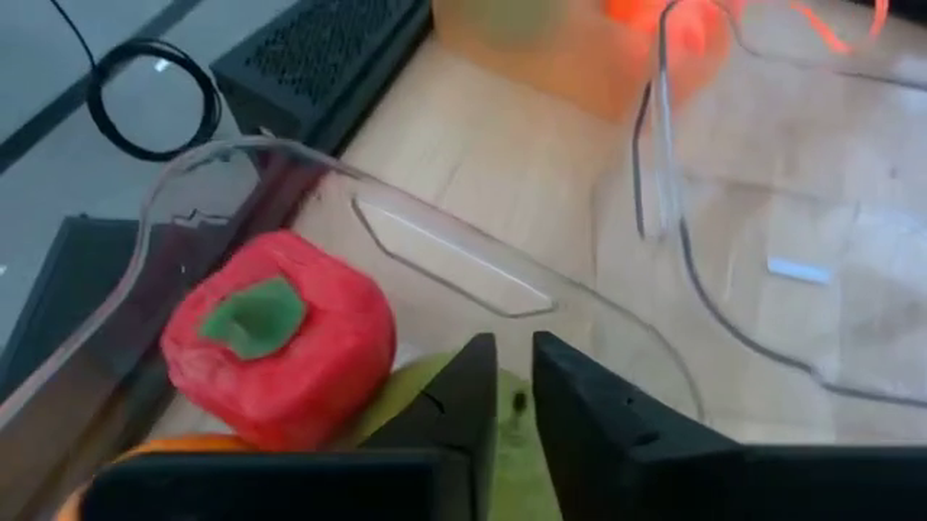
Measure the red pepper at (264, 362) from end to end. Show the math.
Physical span ≈ 5.9 cm
Opposite edges: (217, 415), (351, 267)
Apparent span = √((351 − 217)² + (415 − 267)²) = 200 px
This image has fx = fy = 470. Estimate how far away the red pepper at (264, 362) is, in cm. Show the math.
Distance from the camera = focal length × physical span / apparent span = 470 × 5.9 / 200 = 13.9 cm
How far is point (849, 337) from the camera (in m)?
0.26
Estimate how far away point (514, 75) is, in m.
0.32
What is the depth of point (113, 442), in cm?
18.5
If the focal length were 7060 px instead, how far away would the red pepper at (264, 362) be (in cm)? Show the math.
Distance from the camera = focal length × physical span / apparent span = 7060 × 5.9 / 200 = 208.3 cm
